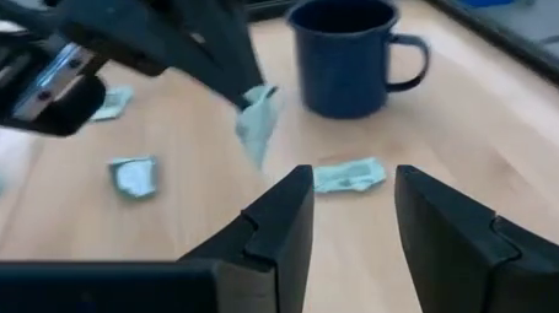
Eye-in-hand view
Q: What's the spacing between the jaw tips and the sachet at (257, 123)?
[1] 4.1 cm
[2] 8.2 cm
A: [1]
